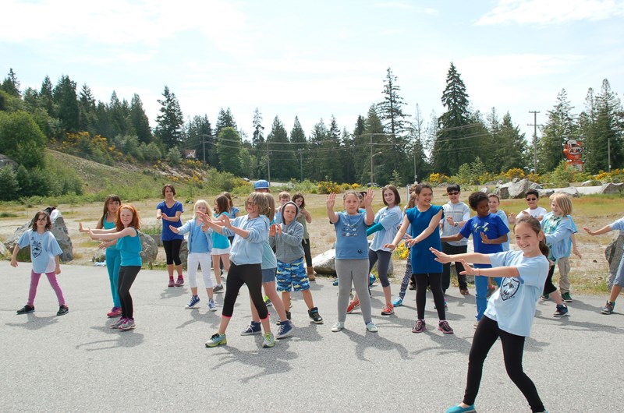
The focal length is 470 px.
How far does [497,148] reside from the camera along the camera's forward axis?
7525 centimetres

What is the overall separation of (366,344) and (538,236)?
97.9 inches

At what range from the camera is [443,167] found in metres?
71.6

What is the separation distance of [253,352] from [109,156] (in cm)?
8247

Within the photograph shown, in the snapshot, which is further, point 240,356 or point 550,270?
point 550,270

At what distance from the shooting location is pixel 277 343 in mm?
5484

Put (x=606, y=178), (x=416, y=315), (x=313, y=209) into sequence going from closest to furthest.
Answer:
1. (x=416, y=315)
2. (x=313, y=209)
3. (x=606, y=178)

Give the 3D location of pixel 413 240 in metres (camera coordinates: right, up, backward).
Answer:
(1.16, -0.39, -5.39)

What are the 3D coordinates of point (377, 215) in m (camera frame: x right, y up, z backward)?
(1.08, -0.15, -7.70)

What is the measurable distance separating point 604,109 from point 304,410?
79799 millimetres

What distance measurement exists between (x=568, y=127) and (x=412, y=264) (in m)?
80.0

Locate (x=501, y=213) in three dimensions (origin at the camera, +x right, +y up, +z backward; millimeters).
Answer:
(2598, -101, -6434)

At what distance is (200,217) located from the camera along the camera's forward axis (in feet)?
17.1

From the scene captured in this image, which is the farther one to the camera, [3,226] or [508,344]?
[3,226]

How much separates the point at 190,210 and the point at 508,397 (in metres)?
32.9

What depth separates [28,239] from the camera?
7.36 m

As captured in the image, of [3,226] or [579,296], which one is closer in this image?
[579,296]

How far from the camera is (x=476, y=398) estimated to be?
3.84 m

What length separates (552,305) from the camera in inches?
275

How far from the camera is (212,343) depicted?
209 inches

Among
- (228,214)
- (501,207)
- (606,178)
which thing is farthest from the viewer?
(606,178)

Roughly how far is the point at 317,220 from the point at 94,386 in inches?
805

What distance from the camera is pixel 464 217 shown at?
26.3 ft
